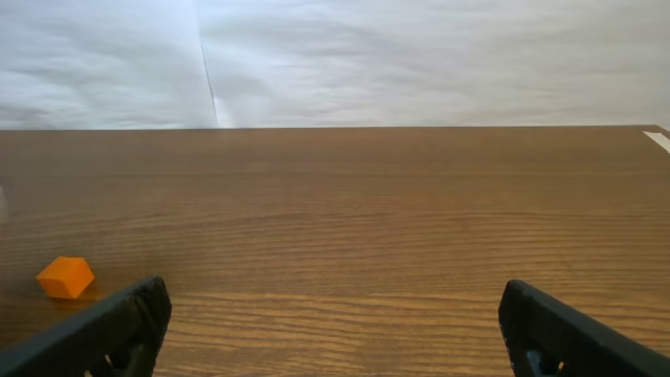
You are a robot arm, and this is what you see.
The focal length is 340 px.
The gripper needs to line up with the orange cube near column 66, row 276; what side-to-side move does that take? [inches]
left by 9.6 inches
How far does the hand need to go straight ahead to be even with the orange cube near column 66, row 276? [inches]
6.2 inches
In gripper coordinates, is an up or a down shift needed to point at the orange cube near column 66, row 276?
down
